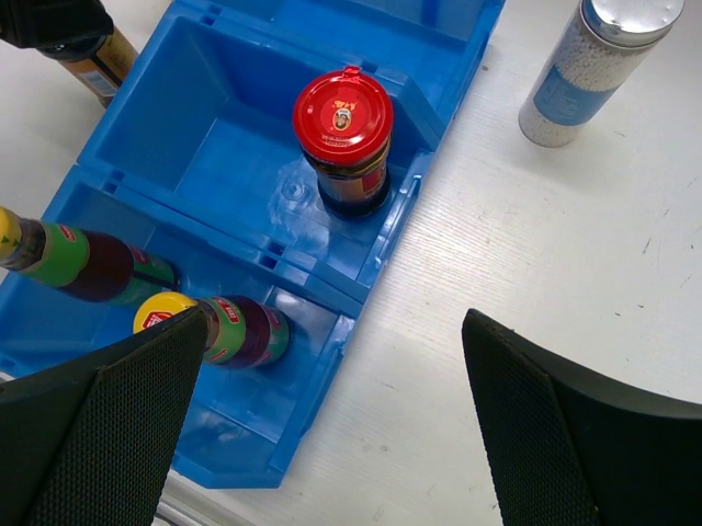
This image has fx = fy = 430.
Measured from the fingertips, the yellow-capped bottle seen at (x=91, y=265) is 22.0 centimetres away.
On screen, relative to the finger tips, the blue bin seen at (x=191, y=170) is higher.
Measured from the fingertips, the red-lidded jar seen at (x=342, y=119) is 17.2 centimetres away.
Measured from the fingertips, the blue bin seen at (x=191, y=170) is 34.2 centimetres away.
